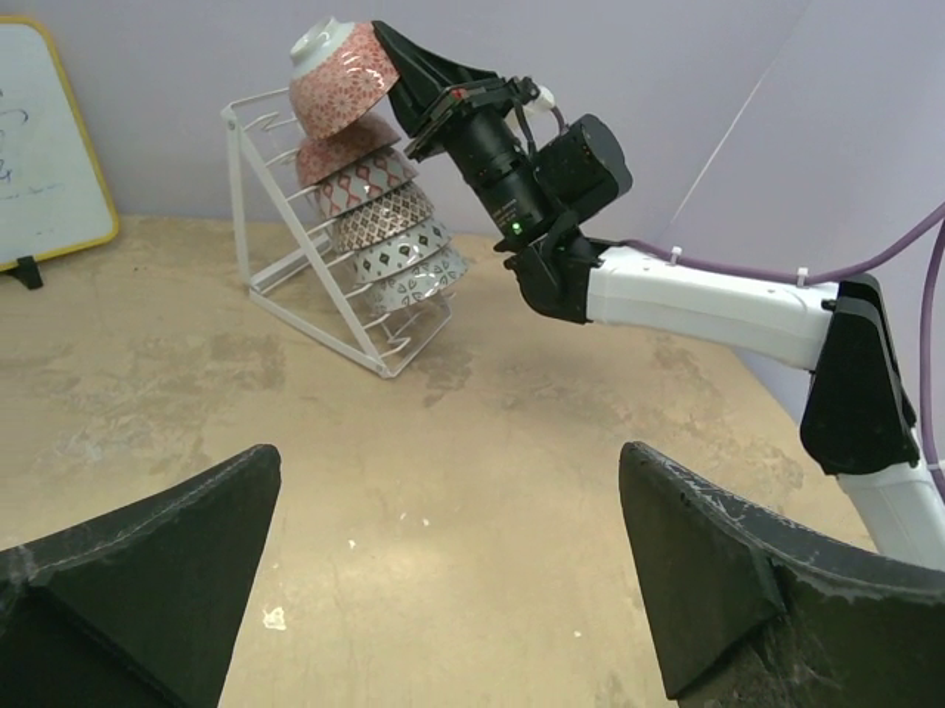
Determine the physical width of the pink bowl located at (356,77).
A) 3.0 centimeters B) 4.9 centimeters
B
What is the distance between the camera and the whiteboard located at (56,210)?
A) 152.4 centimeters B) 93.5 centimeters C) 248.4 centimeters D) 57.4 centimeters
D
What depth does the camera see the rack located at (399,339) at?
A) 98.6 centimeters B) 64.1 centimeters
B
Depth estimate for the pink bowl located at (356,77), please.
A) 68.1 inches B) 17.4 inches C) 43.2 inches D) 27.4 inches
B
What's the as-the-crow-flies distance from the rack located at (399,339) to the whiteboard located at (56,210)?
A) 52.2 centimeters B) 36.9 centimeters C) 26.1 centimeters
B
